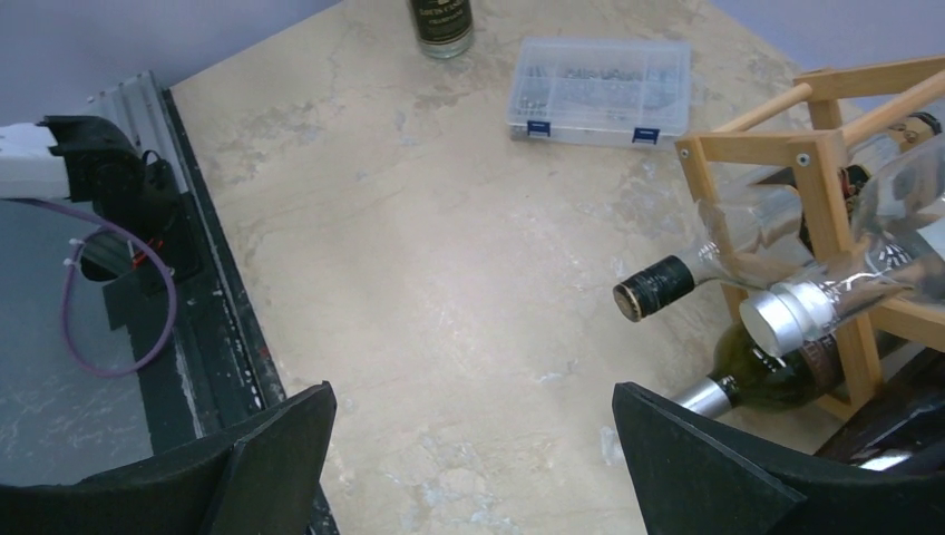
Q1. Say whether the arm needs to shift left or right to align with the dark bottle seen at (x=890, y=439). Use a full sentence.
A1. In this image, the dark bottle seen at (x=890, y=439) sits on the gripper's right.

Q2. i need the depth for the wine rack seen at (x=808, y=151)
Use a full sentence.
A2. The camera sees the wine rack at a depth of 0.261 meters.

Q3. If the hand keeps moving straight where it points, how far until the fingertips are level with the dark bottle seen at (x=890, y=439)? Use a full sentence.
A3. For the fingertips to be even with the dark bottle seen at (x=890, y=439), the arm must advance 0.049 meters.

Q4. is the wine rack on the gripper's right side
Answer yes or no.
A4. yes

